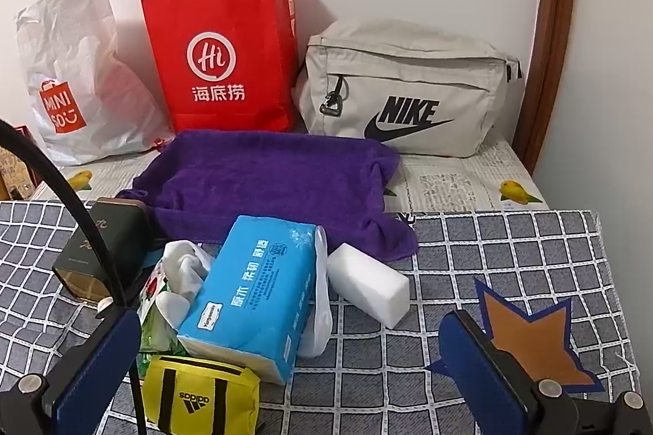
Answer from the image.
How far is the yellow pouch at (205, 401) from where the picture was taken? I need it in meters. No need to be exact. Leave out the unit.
0.25
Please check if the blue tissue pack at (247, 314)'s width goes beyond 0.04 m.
yes
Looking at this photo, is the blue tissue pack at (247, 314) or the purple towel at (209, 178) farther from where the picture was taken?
purple towel
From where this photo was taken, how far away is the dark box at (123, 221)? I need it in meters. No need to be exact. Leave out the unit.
0.37
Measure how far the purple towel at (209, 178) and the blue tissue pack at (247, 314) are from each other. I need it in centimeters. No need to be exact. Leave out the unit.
29
